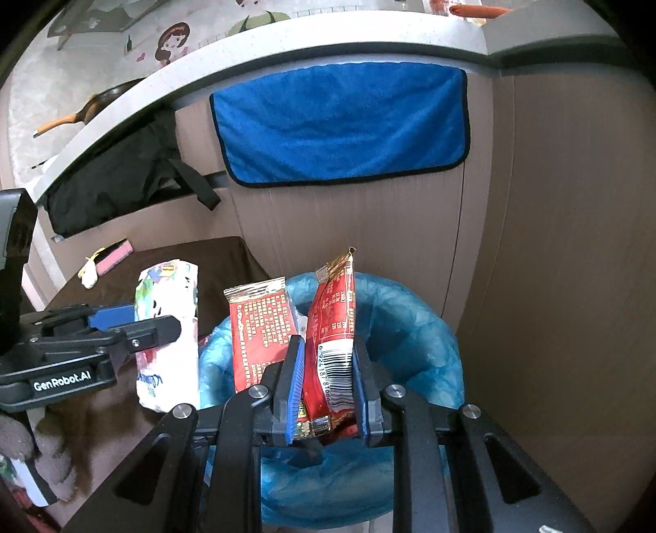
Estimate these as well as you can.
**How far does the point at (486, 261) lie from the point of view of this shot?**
357 mm

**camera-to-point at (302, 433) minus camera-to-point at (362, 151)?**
-202 mm

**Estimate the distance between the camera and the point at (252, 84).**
258 mm

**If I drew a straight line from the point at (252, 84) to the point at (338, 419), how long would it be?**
379 mm

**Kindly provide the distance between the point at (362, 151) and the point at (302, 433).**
321 mm

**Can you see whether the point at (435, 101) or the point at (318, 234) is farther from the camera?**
The point at (318, 234)

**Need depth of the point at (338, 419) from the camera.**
101 mm

